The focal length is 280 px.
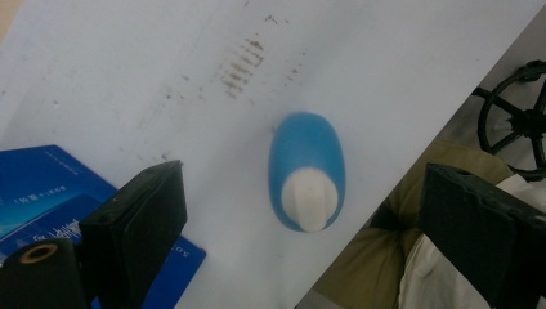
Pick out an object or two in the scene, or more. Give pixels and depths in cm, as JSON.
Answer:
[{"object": "blue booklet", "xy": [58, 193], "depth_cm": 29.5}, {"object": "bottle", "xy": [307, 169], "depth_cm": 17.0}]

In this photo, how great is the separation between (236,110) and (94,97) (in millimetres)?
182

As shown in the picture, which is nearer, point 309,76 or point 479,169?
point 309,76

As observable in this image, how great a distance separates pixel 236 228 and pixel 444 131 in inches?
33.61

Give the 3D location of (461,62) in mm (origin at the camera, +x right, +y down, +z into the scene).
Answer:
(219, -108, 323)

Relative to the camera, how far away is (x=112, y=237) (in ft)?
0.200

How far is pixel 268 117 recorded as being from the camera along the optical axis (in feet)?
1.127

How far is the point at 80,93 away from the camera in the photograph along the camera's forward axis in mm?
352

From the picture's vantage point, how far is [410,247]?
0.482m

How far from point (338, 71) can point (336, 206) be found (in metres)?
0.212

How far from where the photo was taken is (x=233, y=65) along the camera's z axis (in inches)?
13.24

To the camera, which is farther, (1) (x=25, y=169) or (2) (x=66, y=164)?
(2) (x=66, y=164)

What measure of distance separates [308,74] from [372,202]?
17.9 centimetres

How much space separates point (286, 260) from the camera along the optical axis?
0.370 metres

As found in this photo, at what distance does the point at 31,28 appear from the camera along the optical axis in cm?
34.3

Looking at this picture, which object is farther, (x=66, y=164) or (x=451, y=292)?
(x=451, y=292)

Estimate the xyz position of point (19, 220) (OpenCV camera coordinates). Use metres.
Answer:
(-0.221, 0.057, 0.241)

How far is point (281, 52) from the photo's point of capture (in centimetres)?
33.1
